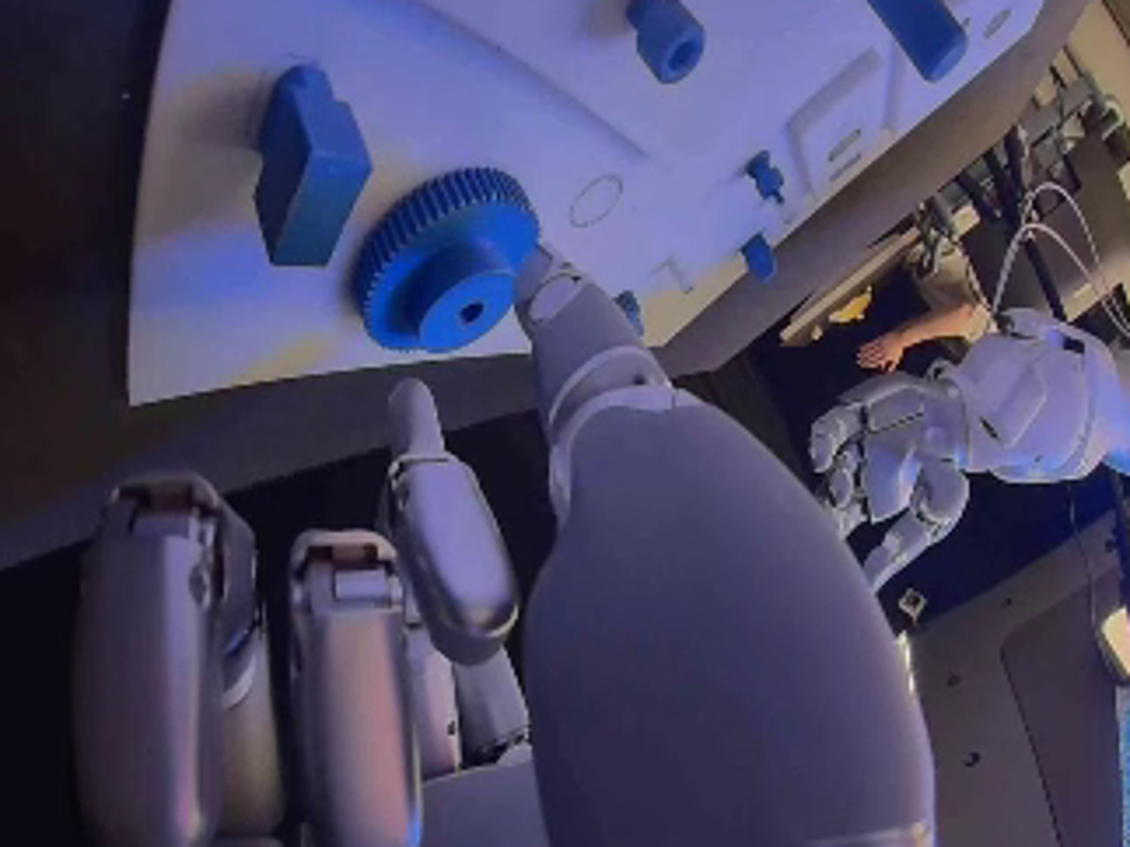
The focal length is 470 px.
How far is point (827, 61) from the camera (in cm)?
14.3
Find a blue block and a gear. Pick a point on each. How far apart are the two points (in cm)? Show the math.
Blue block: at (309, 155), depth ≈ 6.2 cm
Gear: at (442, 260), depth ≈ 12.4 cm
Difference in the image plane ≈ 1.3 cm
Depth difference = 12.4 - 6.2 = 6.2 cm
Straight-line distance = √(difference in the image plane² + depth difference²) = √(1.3² + 6.2²) = 6.3 cm
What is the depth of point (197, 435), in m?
0.157
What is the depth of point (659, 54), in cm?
8.0
